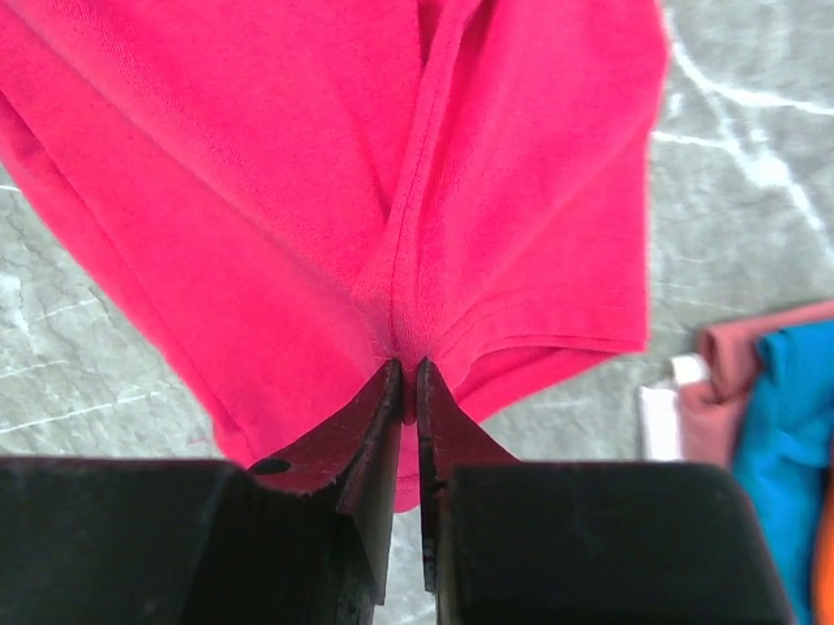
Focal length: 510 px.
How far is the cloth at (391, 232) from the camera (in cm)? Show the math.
True size: about 21.4 cm
Opposite edges: (55, 232), (644, 232)
Size in the image = 644 - 55 = 589 px
Distance from the camera = focal length * true size / size in the image = 510 * 21.4 / 589 = 18.5 cm
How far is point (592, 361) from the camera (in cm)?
21.7
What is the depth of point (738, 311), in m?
0.235
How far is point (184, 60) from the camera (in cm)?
16.0
